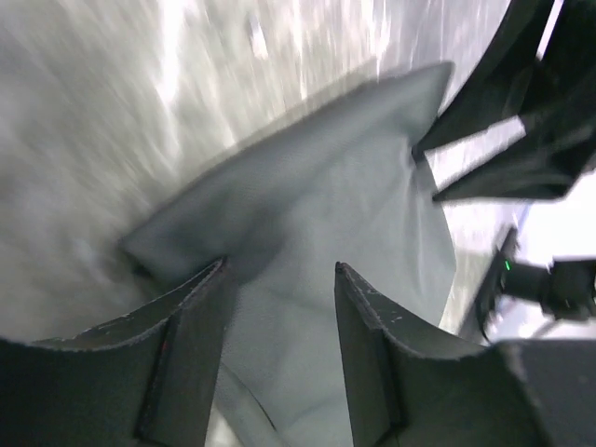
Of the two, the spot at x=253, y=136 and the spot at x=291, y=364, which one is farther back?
spot at x=291, y=364

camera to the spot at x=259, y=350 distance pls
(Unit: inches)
7.2

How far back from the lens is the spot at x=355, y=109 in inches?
8.1

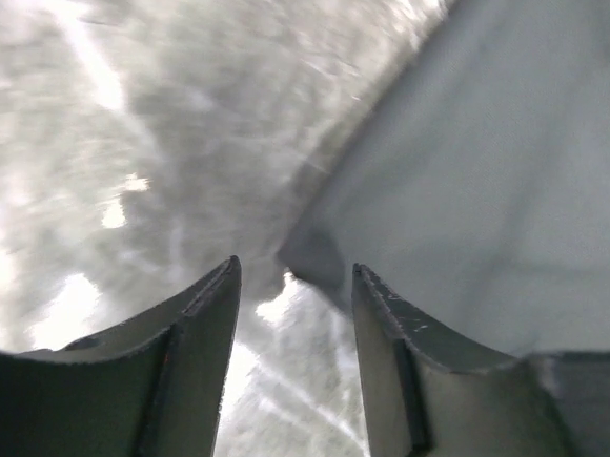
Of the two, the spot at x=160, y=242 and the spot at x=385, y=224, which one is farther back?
spot at x=385, y=224

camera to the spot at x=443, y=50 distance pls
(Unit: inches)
7.9

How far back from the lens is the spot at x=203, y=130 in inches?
6.8

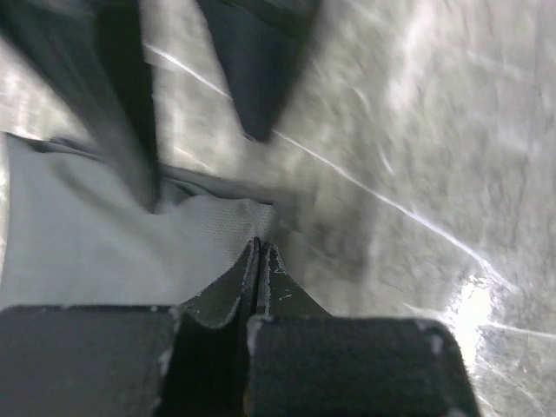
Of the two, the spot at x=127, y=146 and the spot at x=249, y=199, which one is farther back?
spot at x=249, y=199

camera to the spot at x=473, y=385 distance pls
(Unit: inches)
6.1

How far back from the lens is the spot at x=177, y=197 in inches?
7.9

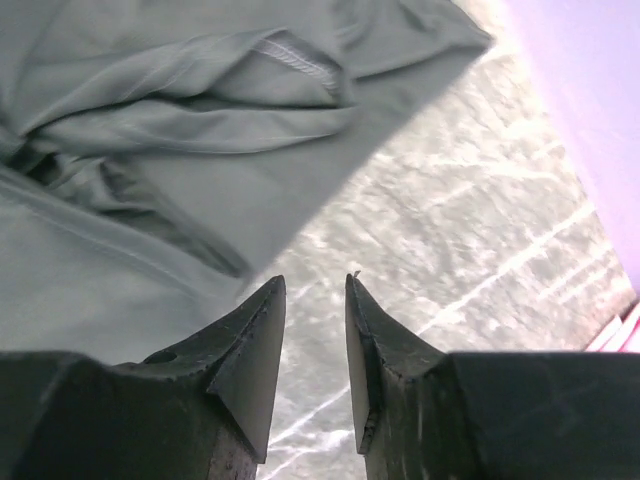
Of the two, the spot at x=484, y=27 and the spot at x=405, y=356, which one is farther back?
spot at x=484, y=27

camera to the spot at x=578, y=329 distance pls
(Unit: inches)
13.3

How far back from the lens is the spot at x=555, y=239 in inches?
12.2

